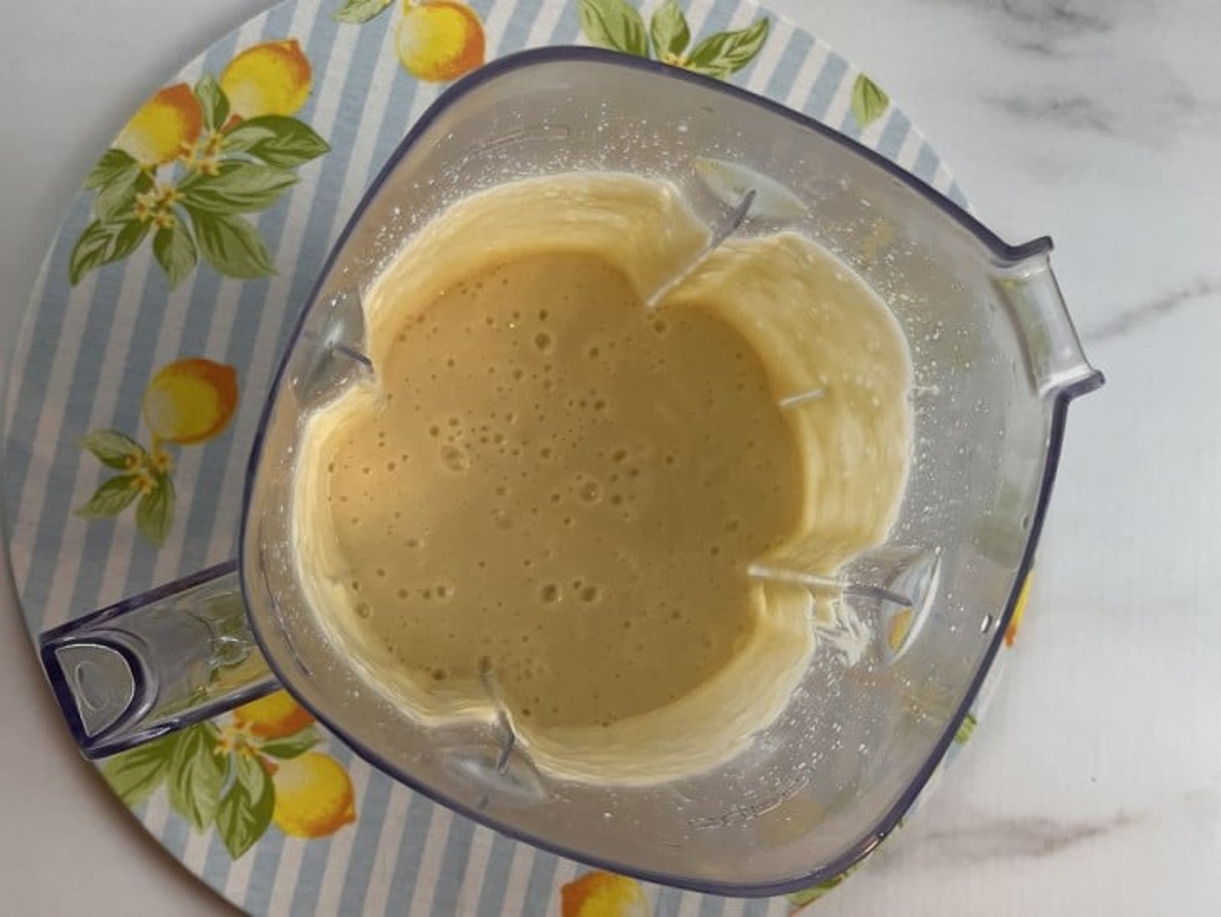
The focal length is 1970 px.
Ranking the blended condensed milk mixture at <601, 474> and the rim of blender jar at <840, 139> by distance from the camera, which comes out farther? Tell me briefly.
The blended condensed milk mixture is the more distant one.
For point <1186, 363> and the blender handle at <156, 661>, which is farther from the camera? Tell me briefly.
I'd go with point <1186, 363>.
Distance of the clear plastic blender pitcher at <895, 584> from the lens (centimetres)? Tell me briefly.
43.7 cm, roughly.
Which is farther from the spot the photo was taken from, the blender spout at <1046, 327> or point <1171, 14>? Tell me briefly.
Point <1171, 14> is the more distant one.
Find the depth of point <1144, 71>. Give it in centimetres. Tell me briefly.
Depth: 52.4 cm.
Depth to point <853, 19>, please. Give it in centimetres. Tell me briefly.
50.5 cm from the camera.
